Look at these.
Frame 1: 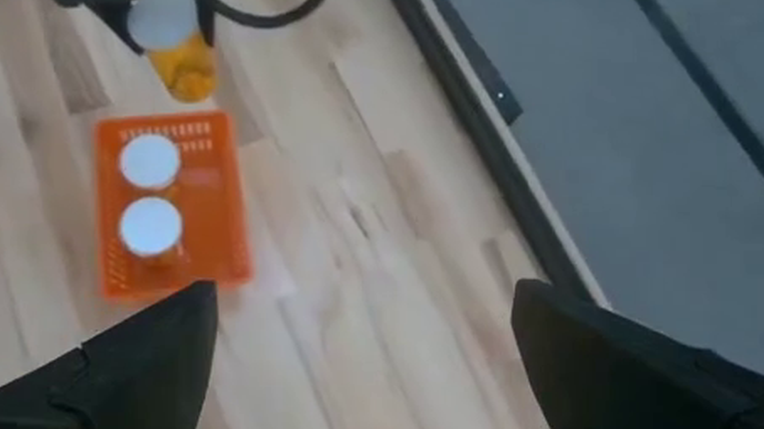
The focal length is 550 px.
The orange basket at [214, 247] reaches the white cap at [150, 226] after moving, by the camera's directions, 36 mm to the left, 22 mm up and 68 mm back.
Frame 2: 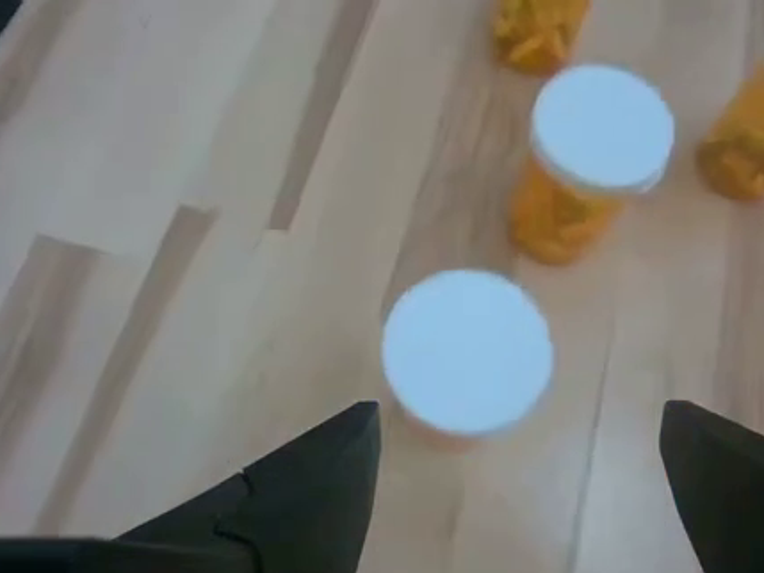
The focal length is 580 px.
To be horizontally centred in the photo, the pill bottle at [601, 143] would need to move left.
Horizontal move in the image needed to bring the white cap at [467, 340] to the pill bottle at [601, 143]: right.
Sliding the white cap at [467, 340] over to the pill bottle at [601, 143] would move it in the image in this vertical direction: up.
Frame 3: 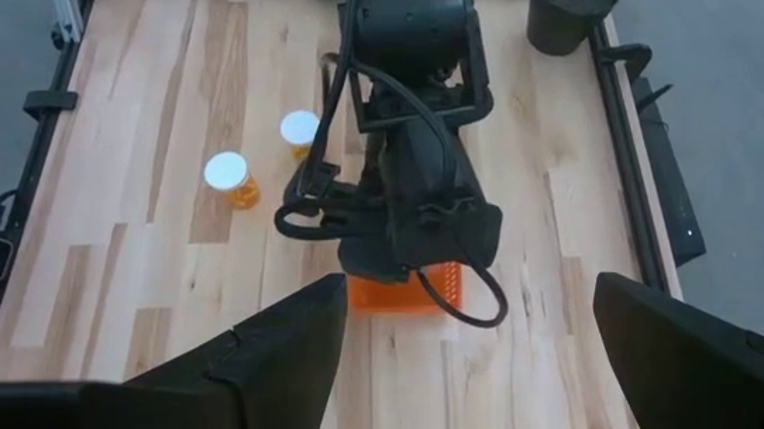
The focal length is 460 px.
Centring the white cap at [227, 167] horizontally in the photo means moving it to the right.
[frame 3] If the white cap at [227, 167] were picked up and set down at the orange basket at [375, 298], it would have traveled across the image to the right.
